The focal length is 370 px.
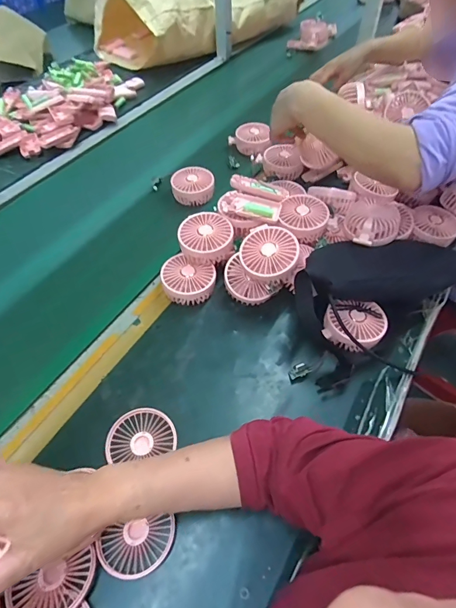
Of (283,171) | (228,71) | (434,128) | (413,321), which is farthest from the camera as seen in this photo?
(228,71)

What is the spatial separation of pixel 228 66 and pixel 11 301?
1.123 meters

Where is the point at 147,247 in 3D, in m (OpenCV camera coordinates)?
(-0.164, -0.115, 0.752)

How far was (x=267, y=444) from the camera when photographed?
0.398 meters

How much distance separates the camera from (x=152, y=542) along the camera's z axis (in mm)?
418

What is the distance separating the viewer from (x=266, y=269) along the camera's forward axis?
0.542 metres

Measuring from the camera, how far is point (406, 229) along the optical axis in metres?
0.662

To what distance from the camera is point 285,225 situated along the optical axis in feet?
2.003

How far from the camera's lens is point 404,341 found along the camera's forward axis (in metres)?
0.586

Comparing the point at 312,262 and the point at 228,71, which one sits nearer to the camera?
the point at 312,262

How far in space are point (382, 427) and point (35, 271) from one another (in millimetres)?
636

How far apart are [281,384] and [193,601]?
0.900ft

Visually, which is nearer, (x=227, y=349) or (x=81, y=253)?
(x=227, y=349)

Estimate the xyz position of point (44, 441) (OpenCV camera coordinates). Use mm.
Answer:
(-238, 178, 478)

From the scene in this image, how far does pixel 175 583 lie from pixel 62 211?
26.04 inches

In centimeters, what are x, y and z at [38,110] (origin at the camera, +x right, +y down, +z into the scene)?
(-49.7, -50.7, 96.6)

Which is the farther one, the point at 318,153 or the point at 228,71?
the point at 228,71

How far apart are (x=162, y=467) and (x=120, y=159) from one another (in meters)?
0.693

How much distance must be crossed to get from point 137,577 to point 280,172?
0.740 meters

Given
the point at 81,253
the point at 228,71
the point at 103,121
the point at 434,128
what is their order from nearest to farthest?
the point at 434,128 → the point at 81,253 → the point at 103,121 → the point at 228,71

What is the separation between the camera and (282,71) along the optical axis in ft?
4.102

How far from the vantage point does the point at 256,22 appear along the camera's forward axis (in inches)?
52.34

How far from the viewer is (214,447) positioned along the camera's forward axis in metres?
0.399
